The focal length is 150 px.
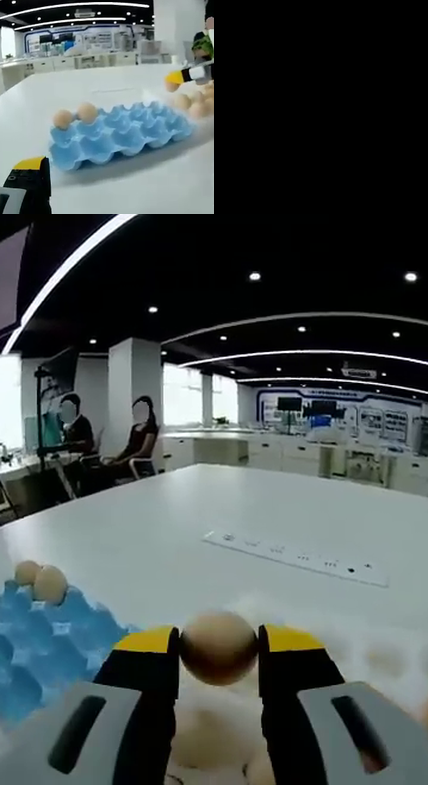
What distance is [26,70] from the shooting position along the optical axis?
326.2 centimetres

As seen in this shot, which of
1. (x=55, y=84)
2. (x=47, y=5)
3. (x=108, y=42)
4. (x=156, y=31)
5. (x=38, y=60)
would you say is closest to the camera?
(x=55, y=84)

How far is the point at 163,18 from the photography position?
125.22 inches

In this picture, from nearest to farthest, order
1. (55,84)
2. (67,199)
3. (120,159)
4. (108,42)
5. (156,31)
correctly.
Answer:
(67,199) → (120,159) → (55,84) → (156,31) → (108,42)

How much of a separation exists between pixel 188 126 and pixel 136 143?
101 millimetres

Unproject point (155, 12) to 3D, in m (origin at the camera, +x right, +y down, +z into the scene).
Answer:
(1.357, -2.725, 3.479)

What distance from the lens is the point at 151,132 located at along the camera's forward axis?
236 mm

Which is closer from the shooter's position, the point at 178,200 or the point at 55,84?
the point at 178,200

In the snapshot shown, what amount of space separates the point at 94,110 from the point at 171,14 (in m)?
3.714

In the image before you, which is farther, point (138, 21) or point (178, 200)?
point (138, 21)

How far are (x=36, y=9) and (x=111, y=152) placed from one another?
610.8cm

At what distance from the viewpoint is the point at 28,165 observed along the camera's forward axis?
0.092 m

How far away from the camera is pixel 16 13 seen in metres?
4.151

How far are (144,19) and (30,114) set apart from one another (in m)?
6.564

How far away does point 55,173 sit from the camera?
0.198m

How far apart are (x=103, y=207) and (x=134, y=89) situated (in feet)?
1.511

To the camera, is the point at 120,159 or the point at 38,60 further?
the point at 38,60

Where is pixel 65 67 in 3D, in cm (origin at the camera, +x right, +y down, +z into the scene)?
(-79.8, -72.9, 264.9)

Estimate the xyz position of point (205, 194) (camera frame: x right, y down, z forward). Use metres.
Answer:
(0.114, 0.115, 0.130)

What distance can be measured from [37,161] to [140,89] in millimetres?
494

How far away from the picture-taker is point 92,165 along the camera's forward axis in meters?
0.213

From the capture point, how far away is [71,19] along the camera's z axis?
539.2 cm

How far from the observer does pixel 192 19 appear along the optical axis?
2778mm
